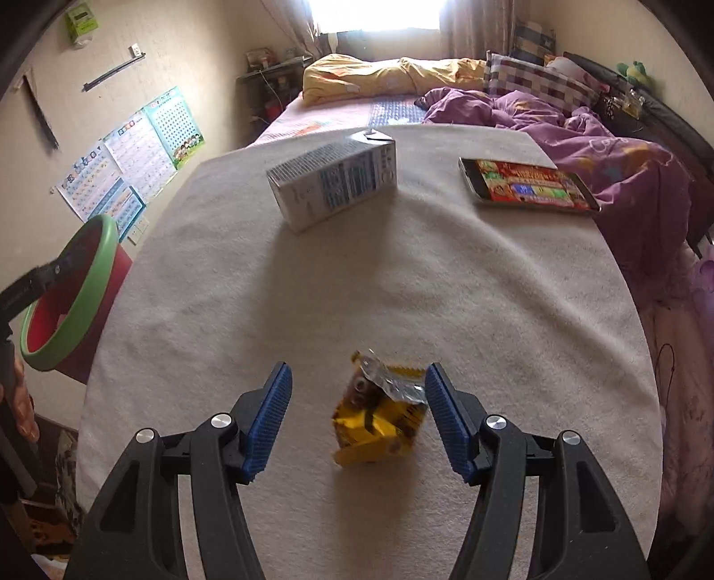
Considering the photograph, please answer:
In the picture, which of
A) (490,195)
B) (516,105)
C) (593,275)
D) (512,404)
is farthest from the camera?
(516,105)

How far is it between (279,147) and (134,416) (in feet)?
1.190

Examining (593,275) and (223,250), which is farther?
(223,250)

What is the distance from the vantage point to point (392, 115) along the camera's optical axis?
3.592 feet

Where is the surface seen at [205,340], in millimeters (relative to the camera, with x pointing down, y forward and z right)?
(30, 182, -115)

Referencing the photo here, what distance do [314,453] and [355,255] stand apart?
0.456 feet

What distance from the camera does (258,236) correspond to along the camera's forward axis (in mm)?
233

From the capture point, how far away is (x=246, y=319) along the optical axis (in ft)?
0.612

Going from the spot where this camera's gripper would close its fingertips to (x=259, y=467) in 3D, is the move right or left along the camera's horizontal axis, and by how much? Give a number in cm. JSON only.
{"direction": "left", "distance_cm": 3.0}

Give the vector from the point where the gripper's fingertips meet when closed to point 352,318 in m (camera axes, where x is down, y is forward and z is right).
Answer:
(-0.025, 0.046, -0.004)

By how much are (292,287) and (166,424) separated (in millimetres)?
144

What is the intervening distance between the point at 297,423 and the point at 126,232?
173.4 cm

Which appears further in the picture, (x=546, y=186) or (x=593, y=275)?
(x=546, y=186)

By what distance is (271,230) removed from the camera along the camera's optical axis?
0.234 metres

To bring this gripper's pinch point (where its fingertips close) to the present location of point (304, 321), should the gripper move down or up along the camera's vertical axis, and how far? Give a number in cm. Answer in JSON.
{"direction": "up", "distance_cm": 2.2}

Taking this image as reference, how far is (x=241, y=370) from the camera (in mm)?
166

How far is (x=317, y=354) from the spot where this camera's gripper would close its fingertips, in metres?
0.044

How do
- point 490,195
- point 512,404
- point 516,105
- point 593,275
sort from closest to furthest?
point 512,404 → point 593,275 → point 490,195 → point 516,105

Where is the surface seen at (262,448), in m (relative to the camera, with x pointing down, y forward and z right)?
(0.046, 0.074, -0.030)

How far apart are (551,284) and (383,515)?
7.34 inches

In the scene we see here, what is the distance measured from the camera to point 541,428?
0.384 feet

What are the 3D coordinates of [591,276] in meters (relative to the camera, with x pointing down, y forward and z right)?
(-0.019, 0.163, 0.191)

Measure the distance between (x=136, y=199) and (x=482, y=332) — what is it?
1.867 meters

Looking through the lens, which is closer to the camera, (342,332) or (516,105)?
(342,332)

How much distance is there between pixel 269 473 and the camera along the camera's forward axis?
12.9cm

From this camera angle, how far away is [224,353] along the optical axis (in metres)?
0.175

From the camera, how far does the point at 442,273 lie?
18.4 cm
